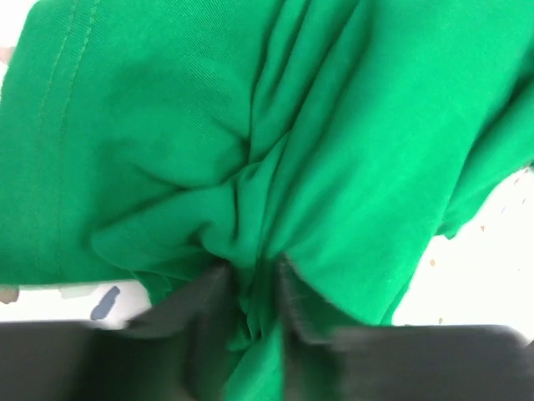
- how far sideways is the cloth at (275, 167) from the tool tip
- right by 0.009m
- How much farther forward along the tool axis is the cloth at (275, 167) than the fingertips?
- 0.011m
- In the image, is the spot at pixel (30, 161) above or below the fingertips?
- above
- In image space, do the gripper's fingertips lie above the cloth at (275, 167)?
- no
